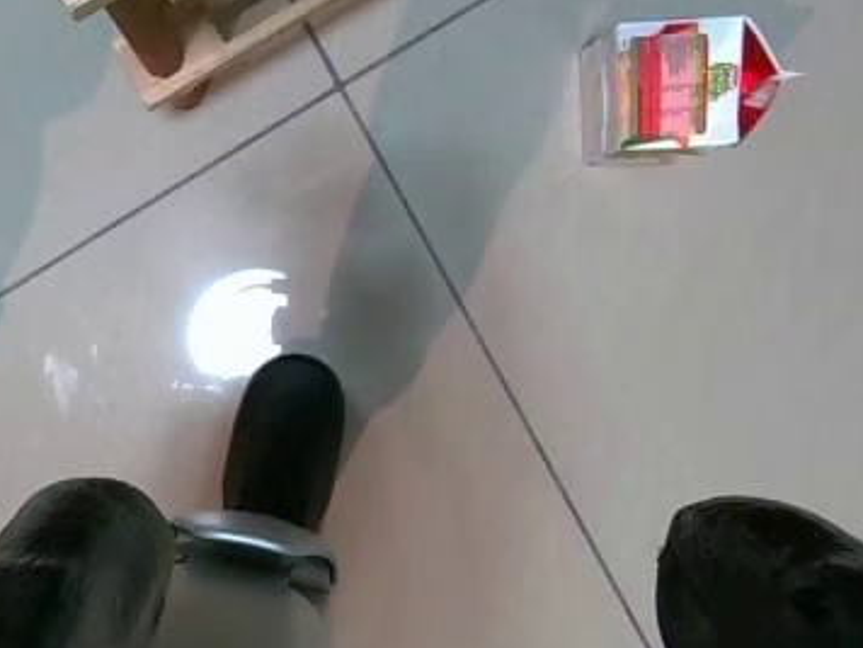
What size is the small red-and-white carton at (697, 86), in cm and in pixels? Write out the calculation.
True size ≈ 11.4 cm
Edge pixels: (582, 95), (790, 79)
Apparent size = √((790 - 582)² + (95 - 79)²) = 209 px
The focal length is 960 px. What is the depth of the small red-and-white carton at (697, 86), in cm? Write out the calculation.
Depth = focal length · true size / apparent size = 960 · 11.4 / 209 = 52.4 cm
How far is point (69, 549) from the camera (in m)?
0.08
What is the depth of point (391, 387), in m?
0.63
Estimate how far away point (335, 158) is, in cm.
60.0
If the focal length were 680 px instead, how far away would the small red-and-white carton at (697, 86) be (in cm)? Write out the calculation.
Depth = focal length · true size / apparent size = 680 · 11.4 / 209 = 37.1 cm
